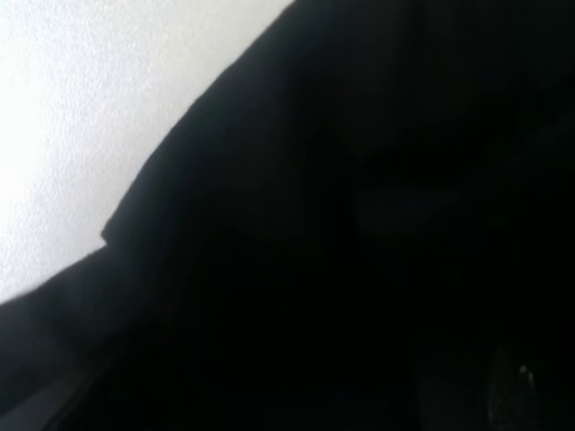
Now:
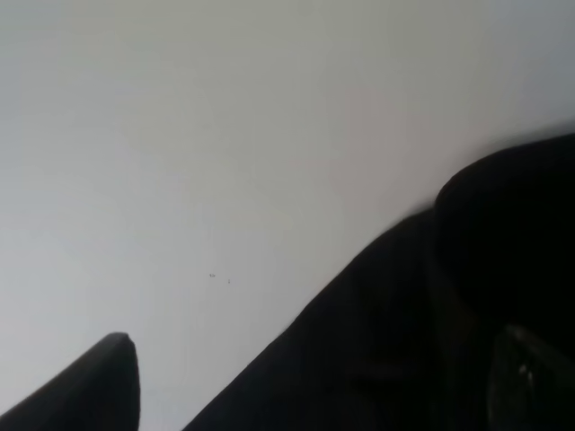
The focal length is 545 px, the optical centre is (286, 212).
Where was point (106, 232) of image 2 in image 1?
out of view
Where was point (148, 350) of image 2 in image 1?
out of view
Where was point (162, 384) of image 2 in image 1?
out of view
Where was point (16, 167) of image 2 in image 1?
out of view
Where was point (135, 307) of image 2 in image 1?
out of view
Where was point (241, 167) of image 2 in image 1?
out of view
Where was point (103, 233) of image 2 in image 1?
out of view
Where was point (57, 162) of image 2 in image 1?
out of view
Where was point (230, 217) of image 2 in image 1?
out of view
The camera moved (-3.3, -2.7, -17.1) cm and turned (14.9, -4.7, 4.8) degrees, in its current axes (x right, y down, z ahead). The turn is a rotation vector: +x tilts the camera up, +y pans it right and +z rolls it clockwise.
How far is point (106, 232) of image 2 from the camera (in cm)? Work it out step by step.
In image 1: out of view, so can't triangulate
Estimated depth ≈ 27.0 cm
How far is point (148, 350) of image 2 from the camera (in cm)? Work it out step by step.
In image 1: out of view, so can't triangulate
Estimated depth ≈ 27.9 cm
